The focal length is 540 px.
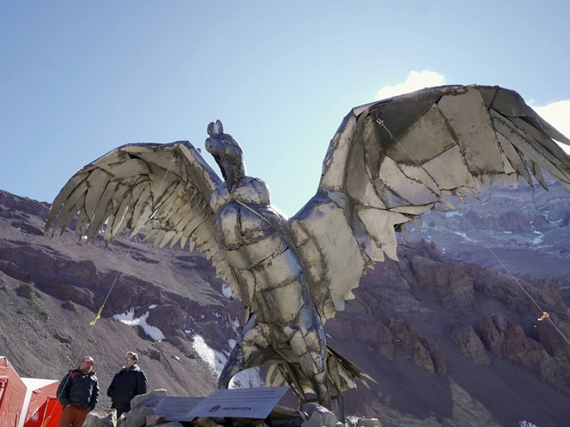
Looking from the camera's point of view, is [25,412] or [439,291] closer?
[25,412]

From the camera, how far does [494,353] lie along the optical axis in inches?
1954

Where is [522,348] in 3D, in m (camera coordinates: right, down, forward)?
(21.39, 12.23, 49.11)

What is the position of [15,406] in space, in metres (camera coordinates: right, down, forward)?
(-5.66, 4.06, 11.38)

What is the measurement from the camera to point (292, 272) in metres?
6.28

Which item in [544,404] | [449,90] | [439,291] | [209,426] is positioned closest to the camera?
[209,426]

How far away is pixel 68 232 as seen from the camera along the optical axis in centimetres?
4944

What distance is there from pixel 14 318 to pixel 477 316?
140ft

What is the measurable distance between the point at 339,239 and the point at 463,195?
1680 millimetres

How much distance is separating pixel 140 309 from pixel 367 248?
37901 millimetres

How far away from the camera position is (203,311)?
4611 centimetres

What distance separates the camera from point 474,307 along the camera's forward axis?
5653 cm

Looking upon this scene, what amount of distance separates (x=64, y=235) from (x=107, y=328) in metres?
15.2

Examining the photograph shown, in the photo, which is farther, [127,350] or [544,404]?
[544,404]

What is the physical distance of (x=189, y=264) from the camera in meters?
55.8

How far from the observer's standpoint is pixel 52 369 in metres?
28.8

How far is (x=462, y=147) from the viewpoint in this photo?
264 inches

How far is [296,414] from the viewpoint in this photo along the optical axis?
4.93m

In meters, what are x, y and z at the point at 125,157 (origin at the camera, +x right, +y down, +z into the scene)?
(-2.26, -0.80, 7.66)

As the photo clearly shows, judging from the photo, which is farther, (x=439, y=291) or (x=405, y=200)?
(x=439, y=291)

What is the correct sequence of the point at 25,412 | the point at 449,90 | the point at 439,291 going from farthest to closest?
the point at 439,291, the point at 25,412, the point at 449,90

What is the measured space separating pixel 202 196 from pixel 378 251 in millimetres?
2621

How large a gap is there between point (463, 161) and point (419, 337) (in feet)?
146
